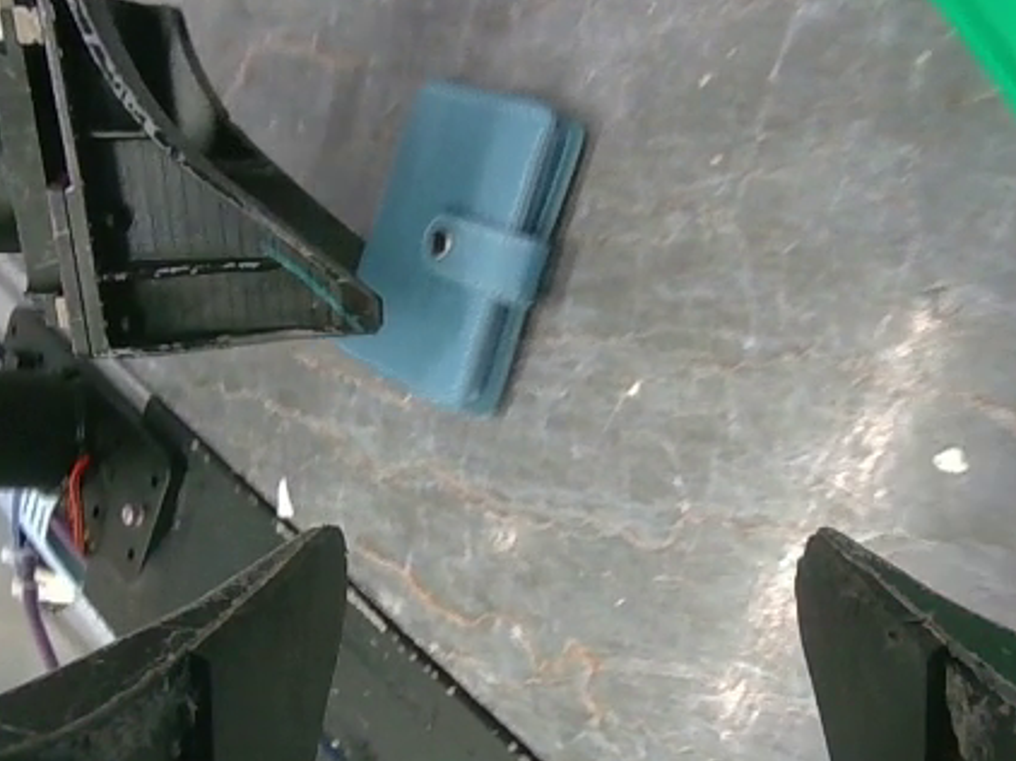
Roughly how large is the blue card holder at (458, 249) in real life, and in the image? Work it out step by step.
Actual size ≈ 10.3 cm
Edge pixels: (411, 390), (510, 98)
Size in the image = √((510 - 411)² + (390 - 98)²) = 308 px
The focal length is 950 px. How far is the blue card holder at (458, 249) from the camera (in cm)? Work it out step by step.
Depth = focal length · actual size / size in the image = 950 · 10.3 / 308 = 31.8 cm
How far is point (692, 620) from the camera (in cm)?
28.2
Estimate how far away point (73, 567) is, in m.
0.502
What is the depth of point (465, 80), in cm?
34.7
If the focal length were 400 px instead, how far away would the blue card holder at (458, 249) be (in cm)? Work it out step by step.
Depth = focal length · actual size / size in the image = 400 · 10.3 / 308 = 13.4 cm
